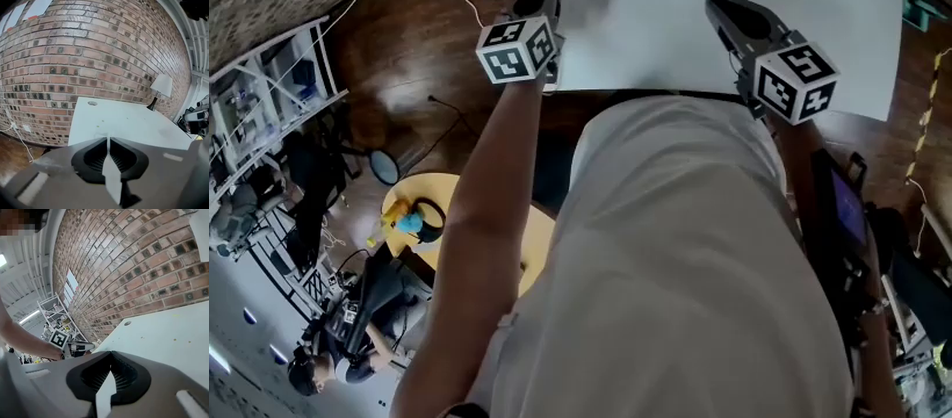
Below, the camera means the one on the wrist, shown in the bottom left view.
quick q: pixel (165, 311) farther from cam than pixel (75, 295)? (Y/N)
N
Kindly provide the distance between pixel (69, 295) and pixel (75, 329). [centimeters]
138.4 centimeters
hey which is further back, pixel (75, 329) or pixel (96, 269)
pixel (75, 329)
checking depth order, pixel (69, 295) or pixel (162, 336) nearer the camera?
pixel (162, 336)
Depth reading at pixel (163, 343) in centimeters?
18.1 centimeters
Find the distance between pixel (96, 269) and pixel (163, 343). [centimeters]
68.1 centimeters
